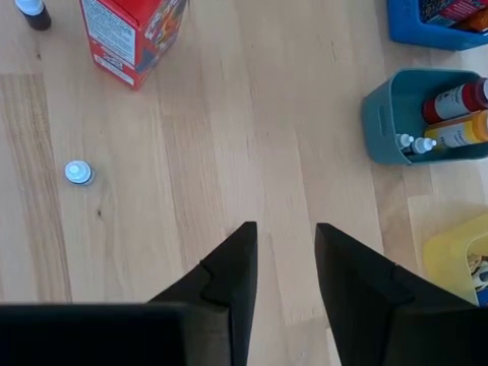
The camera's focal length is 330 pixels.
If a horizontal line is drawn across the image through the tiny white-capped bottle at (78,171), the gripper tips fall below it.
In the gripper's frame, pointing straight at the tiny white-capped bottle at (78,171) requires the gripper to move down.
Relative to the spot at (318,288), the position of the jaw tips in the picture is higher.
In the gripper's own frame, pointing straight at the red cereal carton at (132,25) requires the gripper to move up.
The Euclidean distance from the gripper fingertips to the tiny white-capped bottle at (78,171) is 20.9 cm.
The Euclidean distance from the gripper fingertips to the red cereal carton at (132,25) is 17.0 cm.
